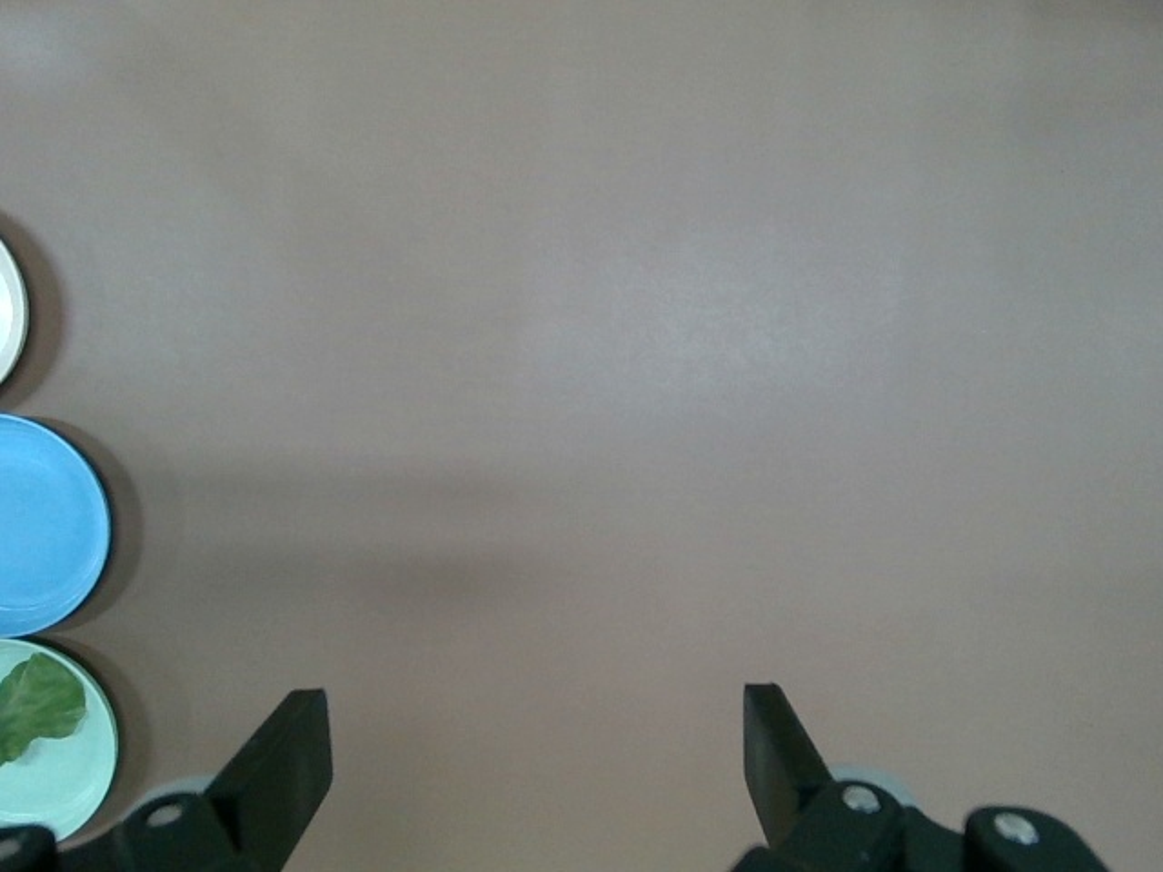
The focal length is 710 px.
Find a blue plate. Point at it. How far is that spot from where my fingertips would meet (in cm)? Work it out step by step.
Where the fingertips would meet: pixel (539, 694), depth ≈ 16.4 cm
Blue plate: pixel (55, 507), depth ≈ 62.6 cm
Ahead = object depth - fingertip depth = 62.6 - 16.4 = 46.2 cm
Right of the fingertips ≈ -46.6 cm
Down from the fingertips ≈ 0.2 cm
Distance = √(ahead² + right² + down²) = √(46.2² + (-46.6)² + 0.2²) = 65.6 cm
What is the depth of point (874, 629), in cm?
64.7
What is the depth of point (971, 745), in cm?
65.6
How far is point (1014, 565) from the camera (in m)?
0.643
